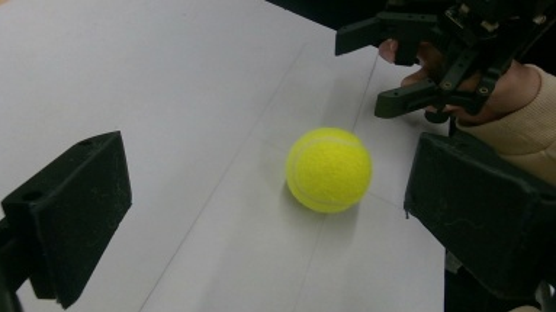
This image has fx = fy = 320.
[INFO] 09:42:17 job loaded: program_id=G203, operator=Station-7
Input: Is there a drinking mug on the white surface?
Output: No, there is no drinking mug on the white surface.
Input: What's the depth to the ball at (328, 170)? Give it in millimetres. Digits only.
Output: 219
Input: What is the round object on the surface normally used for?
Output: Playing tennis
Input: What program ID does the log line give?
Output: G203
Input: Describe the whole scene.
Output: A bright yellow tennis ball rests on a white surface with faint lines across it. Dark gripper jaws come in from the left and right edges. At the upper right, a hand with a light tan sleeve is holding or wearing a black mechanical device.
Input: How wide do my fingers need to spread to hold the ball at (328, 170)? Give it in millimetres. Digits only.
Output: 62
